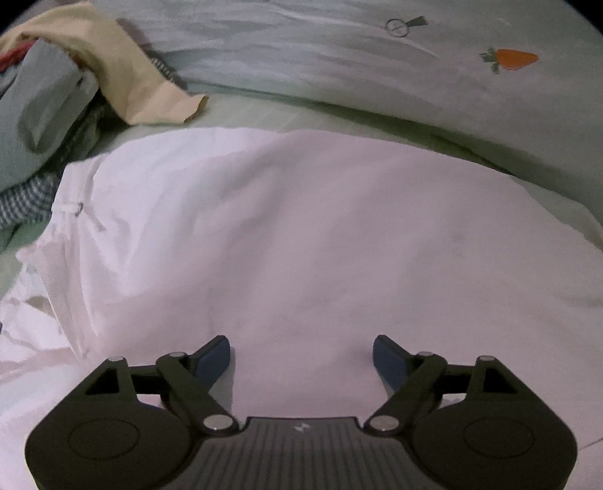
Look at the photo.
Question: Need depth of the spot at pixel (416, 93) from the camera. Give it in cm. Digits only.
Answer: 27.5

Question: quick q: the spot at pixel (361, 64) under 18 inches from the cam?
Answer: Yes

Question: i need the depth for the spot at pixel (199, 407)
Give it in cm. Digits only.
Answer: 6.6

